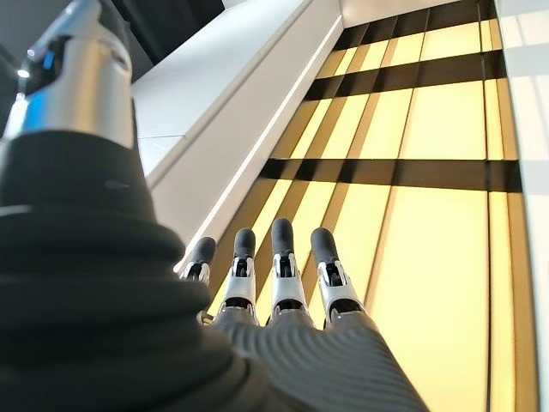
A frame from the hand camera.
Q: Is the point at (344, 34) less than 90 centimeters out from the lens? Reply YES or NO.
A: NO.
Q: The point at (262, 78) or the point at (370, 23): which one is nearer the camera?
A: point at (262, 78)
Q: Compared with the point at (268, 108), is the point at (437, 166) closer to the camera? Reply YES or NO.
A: YES.
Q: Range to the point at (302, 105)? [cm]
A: 136.1
